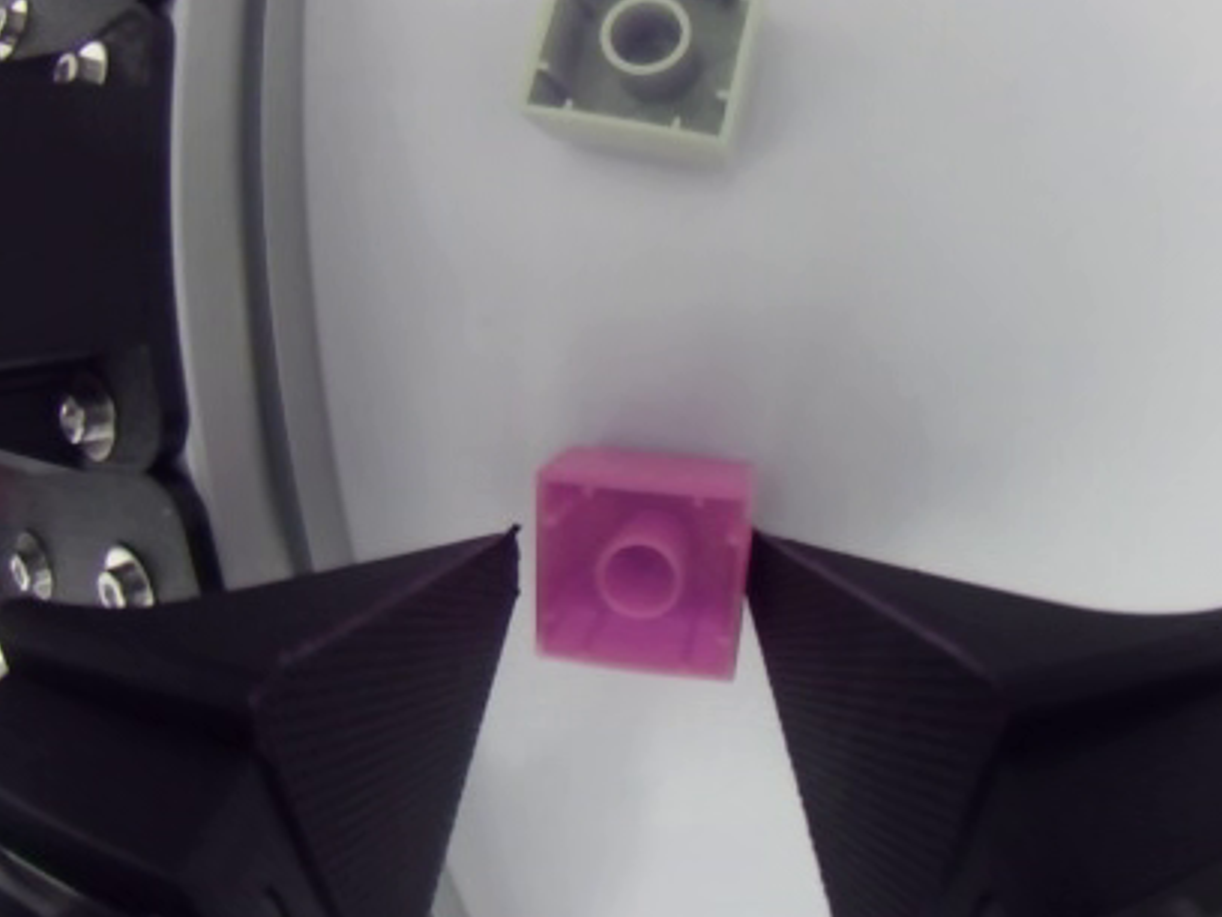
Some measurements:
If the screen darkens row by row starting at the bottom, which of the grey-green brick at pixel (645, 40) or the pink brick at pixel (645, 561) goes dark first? the pink brick
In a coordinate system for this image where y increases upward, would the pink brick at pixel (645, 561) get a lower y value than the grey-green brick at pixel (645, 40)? yes
